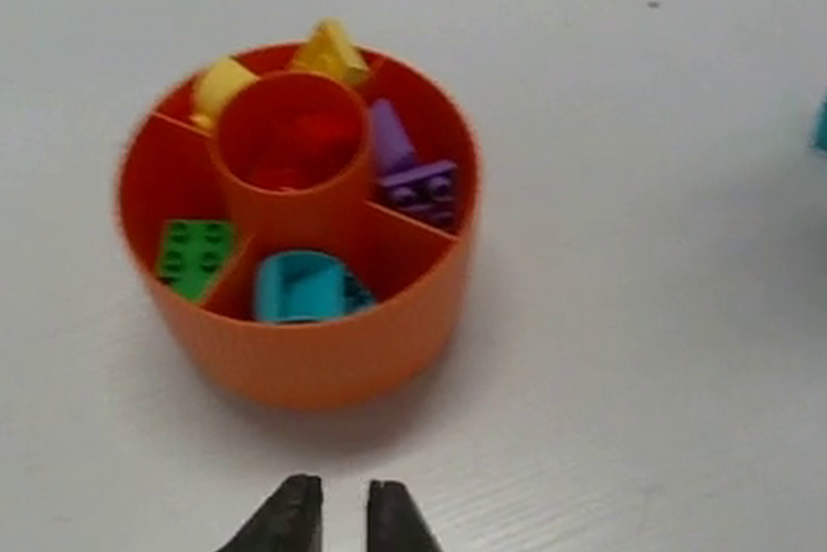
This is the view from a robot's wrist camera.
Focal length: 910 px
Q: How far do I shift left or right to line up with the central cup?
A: 3.2 cm to the left
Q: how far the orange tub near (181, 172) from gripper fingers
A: 30.0 cm
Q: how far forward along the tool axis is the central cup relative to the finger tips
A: 23.1 cm
